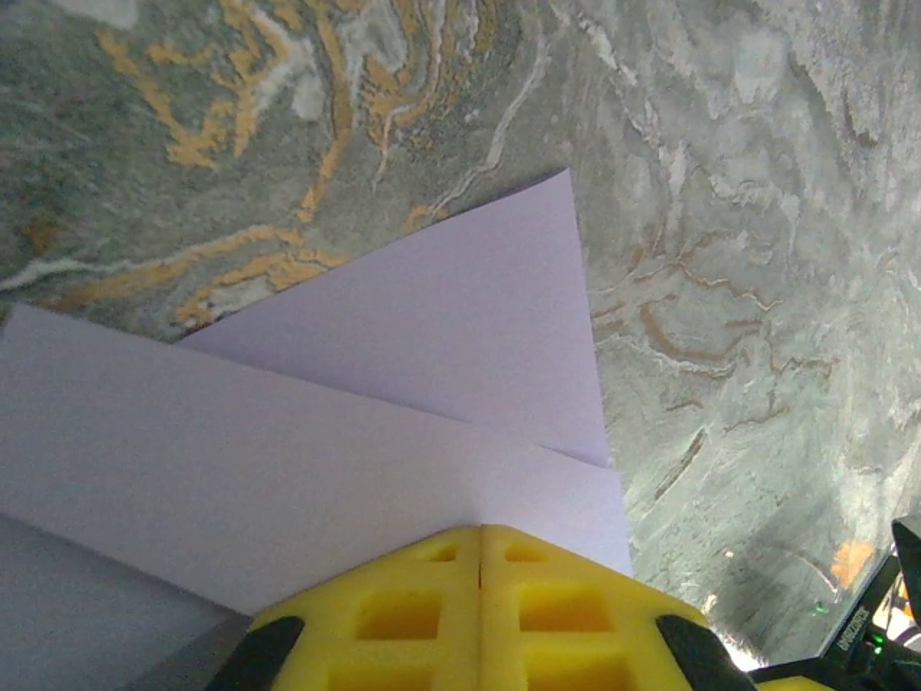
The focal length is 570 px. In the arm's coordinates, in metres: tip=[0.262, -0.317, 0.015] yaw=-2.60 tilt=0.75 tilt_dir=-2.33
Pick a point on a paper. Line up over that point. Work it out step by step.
Paper: at (232, 481)
Spot straight below the gripper: (469, 554)
Error right in the picture ≈ -0.036 m
Error up in the picture ≈ 0.027 m
Picture right, in the arm's axes = (cos(yaw), sin(yaw)) = (cos(-2.60), sin(-2.60)) = (-0.857, -0.516)
Picture up, in the arm's axes = (-sin(yaw), cos(yaw)) = (0.516, -0.857)
Move = error right · picture right + error up · picture up = -0.036 · (-0.857, -0.516) + 0.027 · (0.516, -0.857) = (0.045, -0.005) m
Goal = tip + move = (0.262, -0.317) + (0.045, -0.005) = (0.307, -0.322) m
Distance to move = √(0.045² + (-0.005)²) = 0.045 m
Lined up already (within 0.02 m)? 0.045 ≥ 0.02, so no
